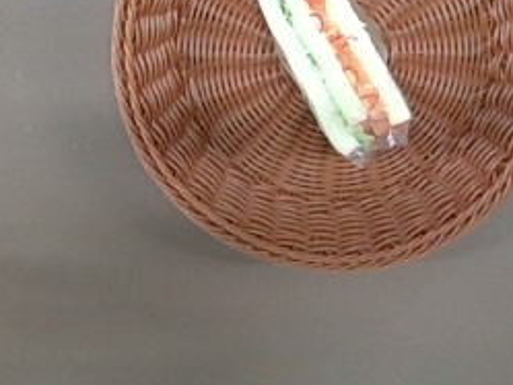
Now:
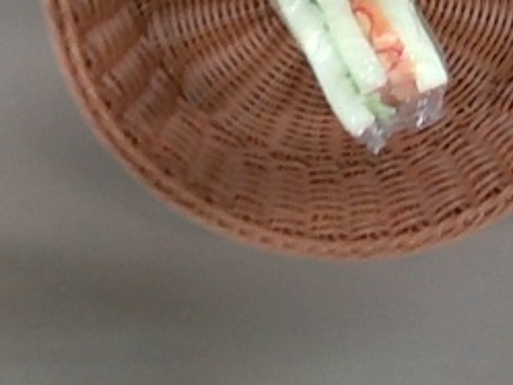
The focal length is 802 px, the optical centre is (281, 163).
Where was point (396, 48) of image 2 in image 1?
[374, 94]
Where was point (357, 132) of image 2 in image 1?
[345, 154]
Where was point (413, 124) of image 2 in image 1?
[386, 147]
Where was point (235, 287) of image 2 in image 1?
[245, 304]
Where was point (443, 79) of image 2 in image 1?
[408, 117]
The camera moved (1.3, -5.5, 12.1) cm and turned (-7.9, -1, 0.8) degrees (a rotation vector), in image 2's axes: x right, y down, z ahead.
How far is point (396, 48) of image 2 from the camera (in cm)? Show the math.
Match in image 1: (374, 94)
Lens distortion: small
Without the rotation = (374, 94) rotated by (7.9, 1, -0.8) degrees = (389, -21)
Parallax in y = -21 - 48 = -69 px
Pixels from centre = -21 - 163 = -184 px
Depth = (focal length * move down - pixels from centre * move ahead) / parallax = (802 * (-5.5) - (-184) * 12.1) / (-69) = (-4411 - (-2226.4)) / (-69) = -2184.6 / (-69) = 31.7 cm
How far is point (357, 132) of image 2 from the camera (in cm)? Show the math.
Match in image 1: (345, 154)
Lens distortion: small
Without the rotation = (345, 154) rotated by (7.9, 1, -0.8) degrees = (359, 41)
Parallax in y = 41 - 132 = -91 px
Pixels from centre = 41 - 163 = -122 px
Depth = (focal length * move down - pixels from centre * move ahead) / parallax = (802 * (-5.5) - (-122) * 12.1) / (-91) = (-4411 - (-1476.2)) / (-91) = -2934.8 / (-91) = 32.3 cm
